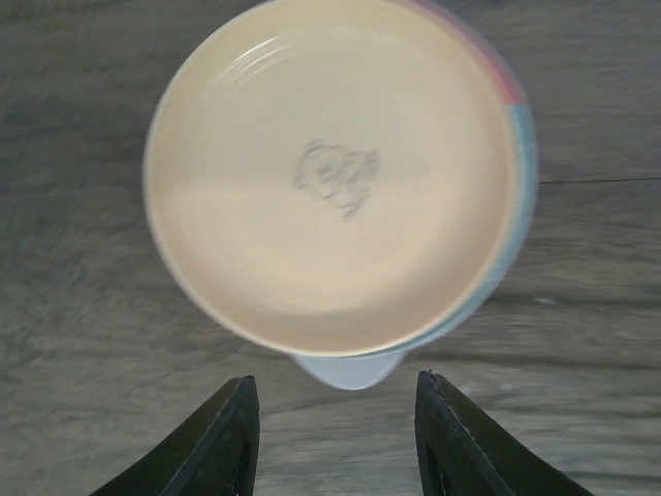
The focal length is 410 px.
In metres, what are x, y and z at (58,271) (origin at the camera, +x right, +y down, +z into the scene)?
(-0.186, 0.013, 0.270)

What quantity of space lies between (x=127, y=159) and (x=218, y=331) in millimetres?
135

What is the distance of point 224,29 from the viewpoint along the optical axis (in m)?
0.22

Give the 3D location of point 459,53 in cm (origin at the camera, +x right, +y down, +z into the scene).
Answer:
(6.7, -10.7, 21.8)

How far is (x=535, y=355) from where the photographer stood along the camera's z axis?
0.821ft

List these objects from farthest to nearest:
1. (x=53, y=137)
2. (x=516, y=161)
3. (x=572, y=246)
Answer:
(x=53, y=137)
(x=572, y=246)
(x=516, y=161)

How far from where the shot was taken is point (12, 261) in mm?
272

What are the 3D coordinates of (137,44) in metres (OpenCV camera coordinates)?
(-0.143, -0.150, 0.290)

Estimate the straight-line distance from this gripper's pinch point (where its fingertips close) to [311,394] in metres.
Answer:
0.17

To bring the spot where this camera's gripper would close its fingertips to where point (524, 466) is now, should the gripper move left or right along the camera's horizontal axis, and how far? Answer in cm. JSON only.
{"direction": "right", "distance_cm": 2.5}

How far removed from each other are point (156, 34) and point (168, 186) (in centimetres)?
14.2

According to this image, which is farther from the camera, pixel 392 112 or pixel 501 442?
pixel 392 112

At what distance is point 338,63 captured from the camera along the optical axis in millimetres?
240

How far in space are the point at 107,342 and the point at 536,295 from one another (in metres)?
0.28

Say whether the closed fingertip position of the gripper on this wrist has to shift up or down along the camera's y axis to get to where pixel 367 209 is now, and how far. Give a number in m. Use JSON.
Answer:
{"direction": "up", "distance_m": 0.059}

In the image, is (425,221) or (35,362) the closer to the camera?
(425,221)

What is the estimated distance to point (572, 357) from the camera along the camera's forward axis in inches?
9.81

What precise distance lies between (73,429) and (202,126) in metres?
0.21

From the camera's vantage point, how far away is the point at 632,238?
257 millimetres

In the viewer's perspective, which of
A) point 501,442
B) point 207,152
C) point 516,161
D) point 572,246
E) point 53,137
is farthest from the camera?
point 53,137

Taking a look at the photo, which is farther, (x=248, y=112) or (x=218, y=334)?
(x=218, y=334)

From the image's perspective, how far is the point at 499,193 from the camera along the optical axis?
222 millimetres

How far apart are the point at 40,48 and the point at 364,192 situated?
26.5 cm

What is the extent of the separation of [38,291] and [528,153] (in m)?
0.32

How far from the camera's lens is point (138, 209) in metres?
0.27

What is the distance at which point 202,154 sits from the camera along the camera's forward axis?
235mm

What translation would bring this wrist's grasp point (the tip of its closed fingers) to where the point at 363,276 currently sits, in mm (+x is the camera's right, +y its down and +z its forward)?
(16, -20, 138)
